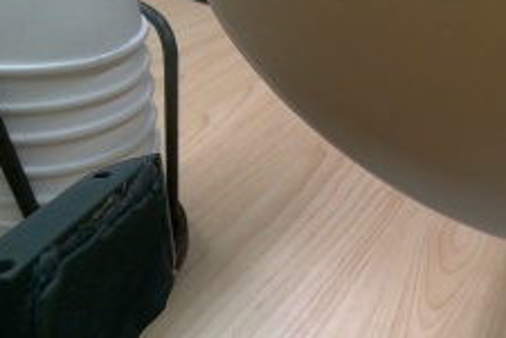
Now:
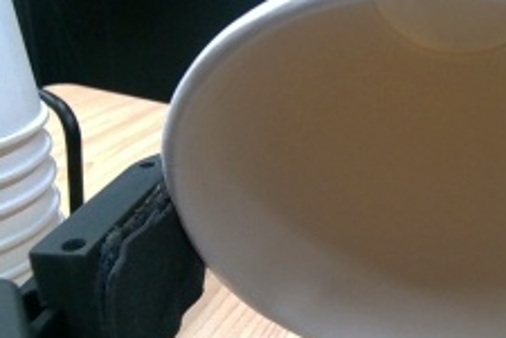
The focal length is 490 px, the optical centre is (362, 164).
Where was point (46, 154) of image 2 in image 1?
[145, 70]
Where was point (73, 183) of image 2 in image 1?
[169, 100]
